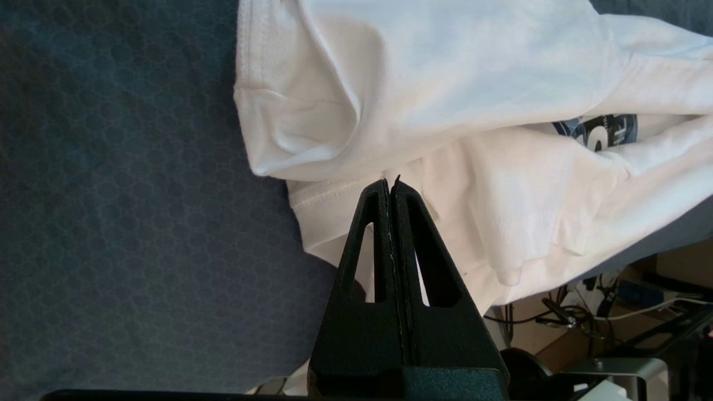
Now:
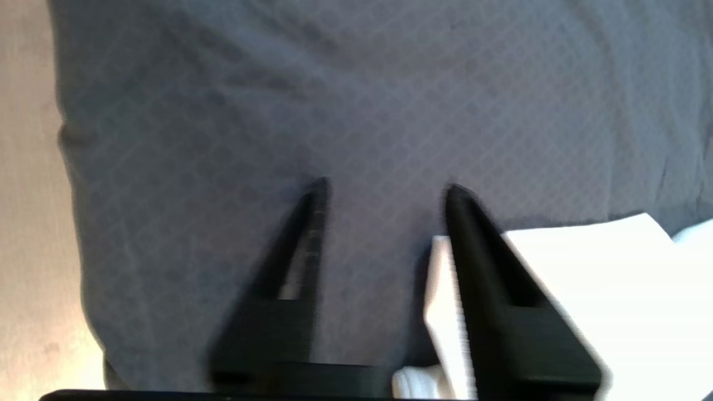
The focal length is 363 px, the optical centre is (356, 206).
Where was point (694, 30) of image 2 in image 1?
out of view
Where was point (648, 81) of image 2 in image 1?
out of view
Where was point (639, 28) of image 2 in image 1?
out of view
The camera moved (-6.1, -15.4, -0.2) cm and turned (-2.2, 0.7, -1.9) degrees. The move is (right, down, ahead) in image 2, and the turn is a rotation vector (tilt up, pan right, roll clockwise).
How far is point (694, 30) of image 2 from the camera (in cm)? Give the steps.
Match in image 1: out of view, so can't triangulate
Estimated depth ≈ 23.9 cm
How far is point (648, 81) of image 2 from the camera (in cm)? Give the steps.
Match in image 1: out of view, so can't triangulate
Estimated depth ≈ 21.8 cm
